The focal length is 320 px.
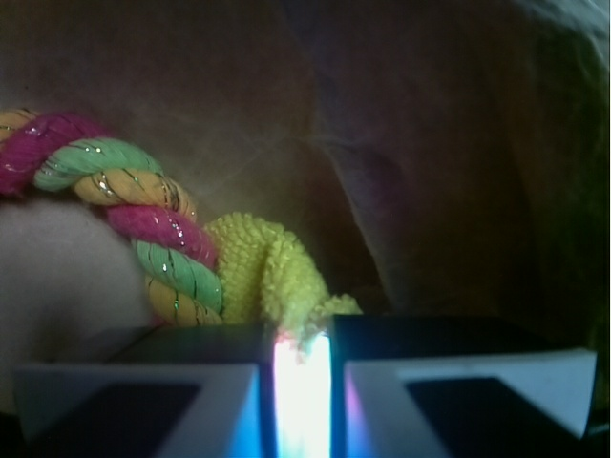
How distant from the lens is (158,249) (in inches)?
2.74

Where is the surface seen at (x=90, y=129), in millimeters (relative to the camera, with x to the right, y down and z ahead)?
(-43, -23, 66)

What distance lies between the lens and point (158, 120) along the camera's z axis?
74 millimetres

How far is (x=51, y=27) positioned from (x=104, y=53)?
0.048 feet

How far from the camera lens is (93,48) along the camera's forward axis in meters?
0.067

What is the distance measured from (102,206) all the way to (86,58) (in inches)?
1.35

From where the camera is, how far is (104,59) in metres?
0.068

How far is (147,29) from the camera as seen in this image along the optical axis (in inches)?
2.52

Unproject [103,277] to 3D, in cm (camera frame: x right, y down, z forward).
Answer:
(-4.7, 1.1, 7.8)

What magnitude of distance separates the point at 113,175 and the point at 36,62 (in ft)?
0.121

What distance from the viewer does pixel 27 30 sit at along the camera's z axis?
6.5 centimetres

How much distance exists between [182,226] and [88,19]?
5.0cm

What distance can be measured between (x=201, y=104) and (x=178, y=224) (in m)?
0.029

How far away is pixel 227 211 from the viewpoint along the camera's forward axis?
0.083 meters

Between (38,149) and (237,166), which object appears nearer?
(38,149)

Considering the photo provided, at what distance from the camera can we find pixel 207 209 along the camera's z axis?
82 millimetres

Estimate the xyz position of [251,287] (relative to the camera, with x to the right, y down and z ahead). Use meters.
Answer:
(-0.010, 0.014, 0.079)

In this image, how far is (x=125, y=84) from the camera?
70 millimetres
